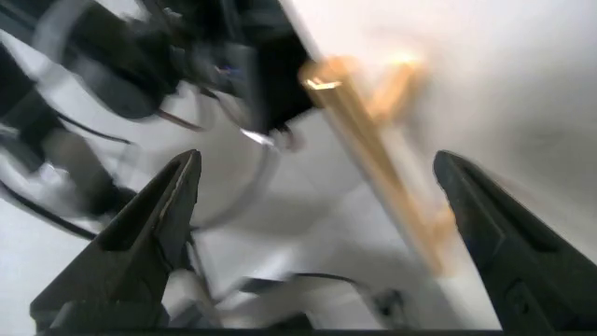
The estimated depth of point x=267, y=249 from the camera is 91.8 centimeters.
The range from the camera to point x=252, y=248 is 89.2 centimeters.
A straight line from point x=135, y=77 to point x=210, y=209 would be 54.3 centimeters long.
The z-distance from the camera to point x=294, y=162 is 76.9 centimeters.
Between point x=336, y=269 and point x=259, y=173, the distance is 33.2 centimeters.
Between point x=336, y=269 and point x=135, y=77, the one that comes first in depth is point x=135, y=77.
